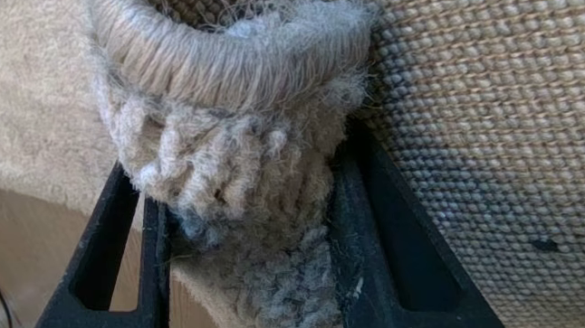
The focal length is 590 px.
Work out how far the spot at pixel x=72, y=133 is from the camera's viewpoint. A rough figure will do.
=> 0.42 meters.
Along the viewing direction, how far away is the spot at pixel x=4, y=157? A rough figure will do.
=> 0.50 meters.
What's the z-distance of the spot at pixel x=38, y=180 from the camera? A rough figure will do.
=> 0.49 meters.
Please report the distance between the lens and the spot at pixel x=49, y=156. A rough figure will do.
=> 0.45 meters.
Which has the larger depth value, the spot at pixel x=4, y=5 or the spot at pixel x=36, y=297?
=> The spot at pixel x=36, y=297.
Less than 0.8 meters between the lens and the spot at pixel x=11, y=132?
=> Yes.
